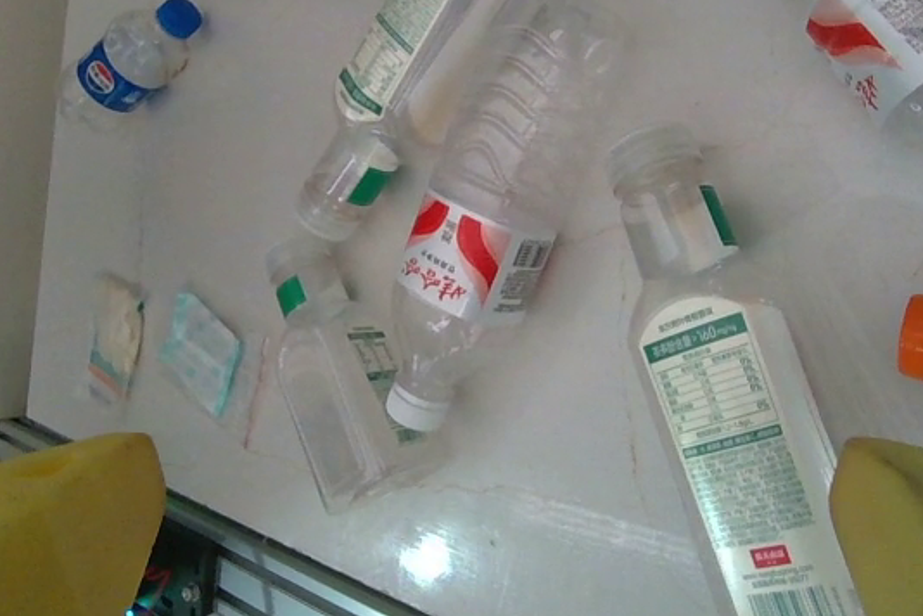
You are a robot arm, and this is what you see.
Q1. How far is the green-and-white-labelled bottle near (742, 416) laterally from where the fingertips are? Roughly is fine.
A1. My estimate is 9cm right.

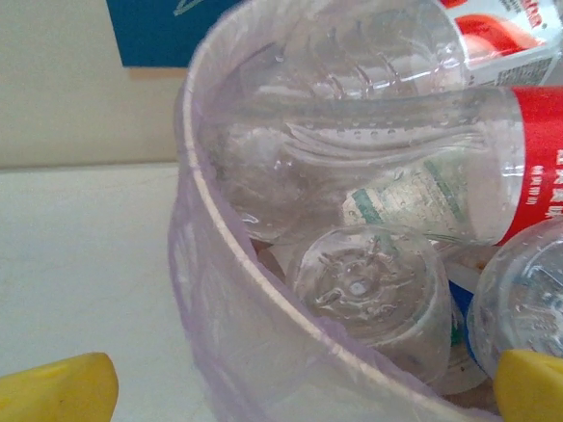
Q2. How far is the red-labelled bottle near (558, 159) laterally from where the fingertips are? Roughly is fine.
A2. My estimate is 8cm right.

